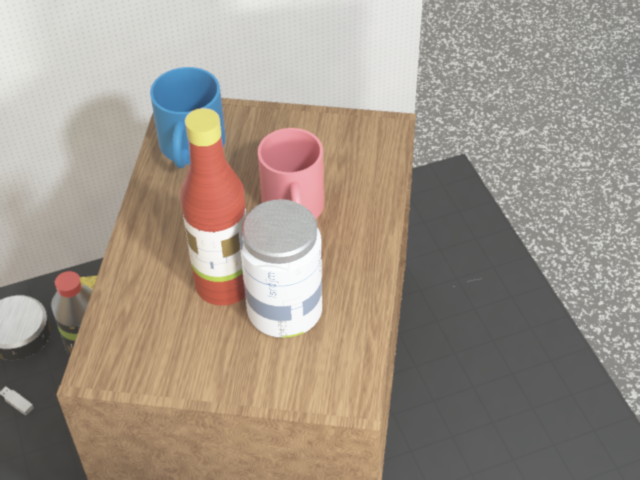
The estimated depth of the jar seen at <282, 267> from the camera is 1004mm.
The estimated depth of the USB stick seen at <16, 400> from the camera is 1375mm.
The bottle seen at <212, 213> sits 1011mm from the camera.
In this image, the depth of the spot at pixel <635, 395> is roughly 2157mm.
